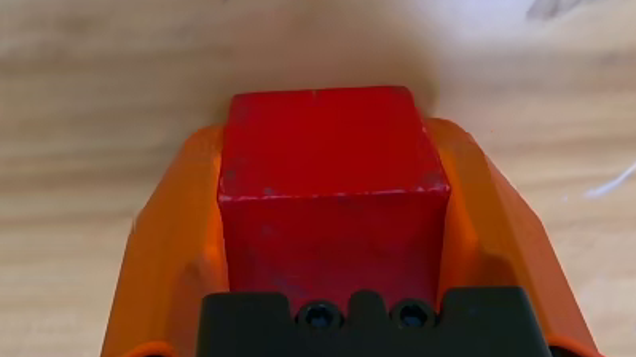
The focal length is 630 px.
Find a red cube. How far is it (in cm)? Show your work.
Position in the image: (329, 185)
Edges: (217, 202), (448, 194)
Apparent size = sqrt((448 - 217)^2 + (202 - 194)^2) = 231 px
Physical size ≈ 4.0 cm
Distance from the camera = focal length * physical size / apparent size = 630 * 4.0 / 231 = 10.9 cm
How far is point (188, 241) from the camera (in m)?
0.101
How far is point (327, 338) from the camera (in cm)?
7.4
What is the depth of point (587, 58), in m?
0.139
